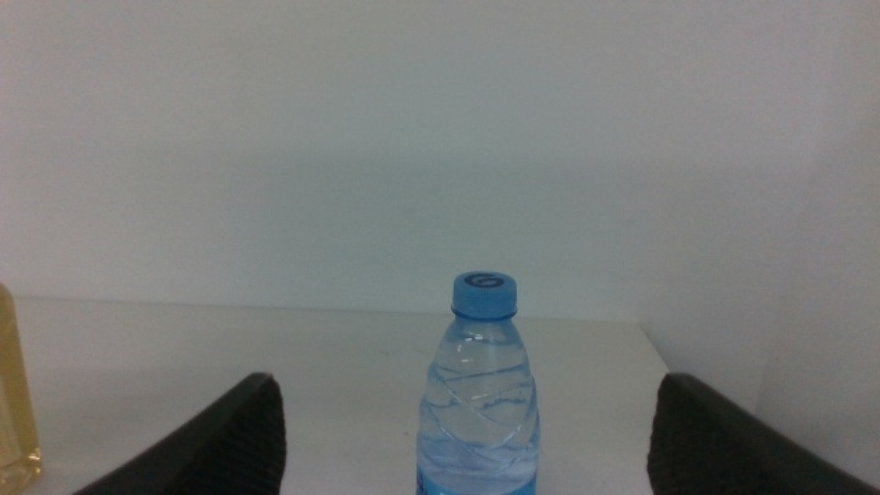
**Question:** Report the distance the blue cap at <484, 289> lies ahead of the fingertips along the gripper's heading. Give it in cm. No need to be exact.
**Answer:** 17

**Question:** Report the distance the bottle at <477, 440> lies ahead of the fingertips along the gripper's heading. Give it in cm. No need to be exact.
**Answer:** 15

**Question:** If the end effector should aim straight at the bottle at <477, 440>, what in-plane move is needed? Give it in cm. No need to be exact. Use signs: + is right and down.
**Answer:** [1, 12]

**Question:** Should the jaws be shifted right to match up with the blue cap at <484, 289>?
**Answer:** yes

